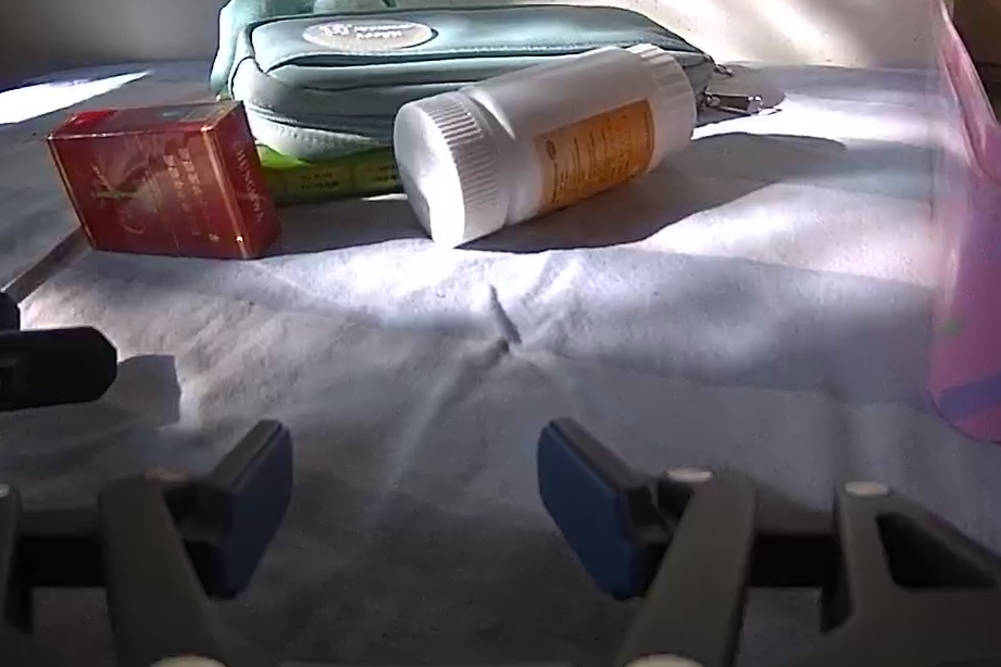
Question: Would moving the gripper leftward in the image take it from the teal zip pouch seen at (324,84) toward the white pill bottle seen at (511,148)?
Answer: no

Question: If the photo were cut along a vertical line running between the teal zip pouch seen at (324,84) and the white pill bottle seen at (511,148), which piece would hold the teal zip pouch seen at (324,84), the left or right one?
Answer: left

